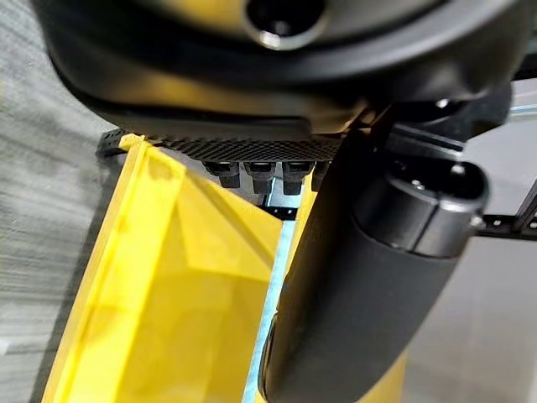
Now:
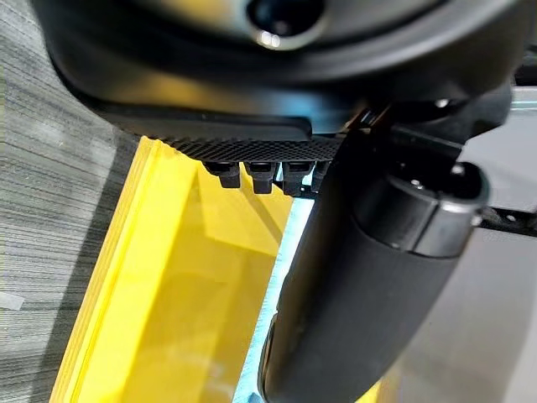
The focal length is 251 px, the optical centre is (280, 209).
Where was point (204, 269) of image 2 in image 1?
[189, 301]
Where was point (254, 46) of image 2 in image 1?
on the gripper
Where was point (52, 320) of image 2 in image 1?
[37, 363]
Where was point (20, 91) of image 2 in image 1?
[8, 142]
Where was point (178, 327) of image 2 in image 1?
[164, 365]
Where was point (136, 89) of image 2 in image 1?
on the gripper
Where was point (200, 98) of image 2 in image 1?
on the gripper
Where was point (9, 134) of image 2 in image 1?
out of view
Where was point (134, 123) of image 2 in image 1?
on the gripper
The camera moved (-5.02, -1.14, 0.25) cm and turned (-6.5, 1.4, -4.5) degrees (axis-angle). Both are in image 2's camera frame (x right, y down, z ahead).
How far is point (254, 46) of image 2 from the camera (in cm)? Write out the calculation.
In image 1: it moves with the camera, so can't triangulate
Depth by eye ≈ 4.5 cm
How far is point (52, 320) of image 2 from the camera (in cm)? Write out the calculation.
In image 1: (37, 363)
Lens distortion: too large to triangulate
Depth by eye ≈ 47.8 cm
